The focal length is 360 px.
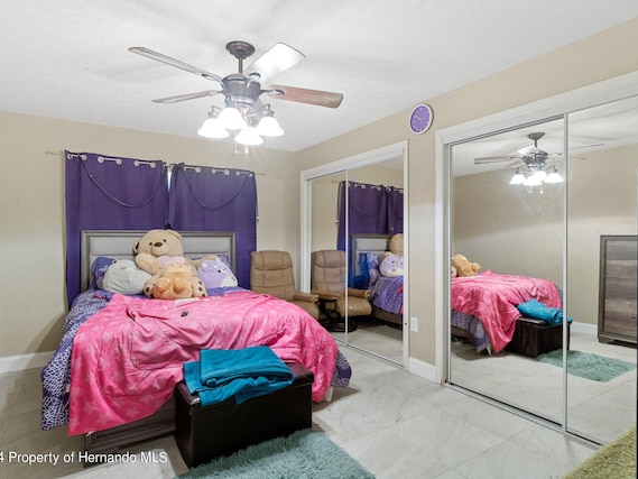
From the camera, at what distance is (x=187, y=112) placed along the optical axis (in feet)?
11.4

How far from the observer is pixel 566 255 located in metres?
2.28

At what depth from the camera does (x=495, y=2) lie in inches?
73.2

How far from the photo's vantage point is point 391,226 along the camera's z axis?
141 inches

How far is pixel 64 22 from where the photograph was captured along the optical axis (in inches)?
80.4

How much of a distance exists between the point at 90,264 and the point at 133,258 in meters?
0.40

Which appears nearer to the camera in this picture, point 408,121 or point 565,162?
point 565,162

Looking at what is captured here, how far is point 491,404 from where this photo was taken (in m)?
2.62

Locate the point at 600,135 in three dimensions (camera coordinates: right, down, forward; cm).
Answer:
(169, -63, 215)

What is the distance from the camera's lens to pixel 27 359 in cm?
349

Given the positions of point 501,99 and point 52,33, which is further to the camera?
point 501,99

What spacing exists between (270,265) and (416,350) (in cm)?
214

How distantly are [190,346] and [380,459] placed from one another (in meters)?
1.32

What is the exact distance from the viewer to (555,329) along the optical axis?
2411 mm

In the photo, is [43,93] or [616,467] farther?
[43,93]

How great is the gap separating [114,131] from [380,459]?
398 centimetres

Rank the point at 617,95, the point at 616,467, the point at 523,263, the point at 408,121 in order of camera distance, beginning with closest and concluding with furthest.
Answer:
the point at 616,467
the point at 617,95
the point at 523,263
the point at 408,121

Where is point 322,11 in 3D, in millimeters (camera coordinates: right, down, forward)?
(19, -1222, 1933)

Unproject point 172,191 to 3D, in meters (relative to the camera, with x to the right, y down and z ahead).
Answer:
(-1.68, -0.55, 4.13)

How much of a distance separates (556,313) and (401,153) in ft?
5.95

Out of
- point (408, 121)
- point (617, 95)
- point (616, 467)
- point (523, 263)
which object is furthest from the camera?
point (408, 121)

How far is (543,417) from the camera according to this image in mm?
2380

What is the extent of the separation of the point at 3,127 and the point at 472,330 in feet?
15.3
